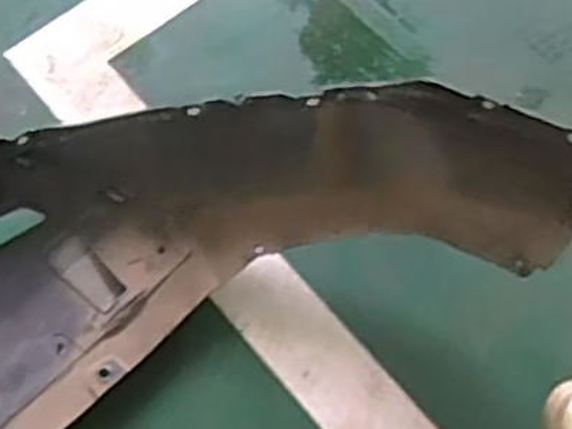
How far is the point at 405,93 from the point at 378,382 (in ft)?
1.12

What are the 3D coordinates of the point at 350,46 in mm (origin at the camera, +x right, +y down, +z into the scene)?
(87, -236, 1206)

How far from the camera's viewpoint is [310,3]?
1.23m

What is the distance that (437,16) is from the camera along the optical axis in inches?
49.31

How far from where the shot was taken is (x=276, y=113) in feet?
3.25

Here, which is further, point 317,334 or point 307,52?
point 307,52

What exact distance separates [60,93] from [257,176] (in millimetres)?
316

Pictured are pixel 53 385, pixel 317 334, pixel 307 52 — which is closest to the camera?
pixel 53 385

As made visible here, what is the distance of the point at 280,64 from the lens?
1.19 meters

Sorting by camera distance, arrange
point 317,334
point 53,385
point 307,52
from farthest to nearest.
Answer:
point 307,52
point 317,334
point 53,385

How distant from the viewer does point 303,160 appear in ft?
3.33

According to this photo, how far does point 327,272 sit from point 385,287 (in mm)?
75

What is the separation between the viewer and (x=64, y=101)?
3.668 ft

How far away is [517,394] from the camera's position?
1083 millimetres

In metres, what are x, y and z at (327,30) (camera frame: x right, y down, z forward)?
(0.056, -0.259, 1.208)

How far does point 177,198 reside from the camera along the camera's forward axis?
1017mm

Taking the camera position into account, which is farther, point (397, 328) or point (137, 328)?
point (397, 328)

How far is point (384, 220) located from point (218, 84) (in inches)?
12.37

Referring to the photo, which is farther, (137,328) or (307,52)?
(307,52)

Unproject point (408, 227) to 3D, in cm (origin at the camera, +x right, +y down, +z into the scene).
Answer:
(14.1, 1.4, 103.1)

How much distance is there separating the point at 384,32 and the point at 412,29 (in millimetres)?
41

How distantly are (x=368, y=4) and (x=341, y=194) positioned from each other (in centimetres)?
35.6

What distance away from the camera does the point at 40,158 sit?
97.9 centimetres
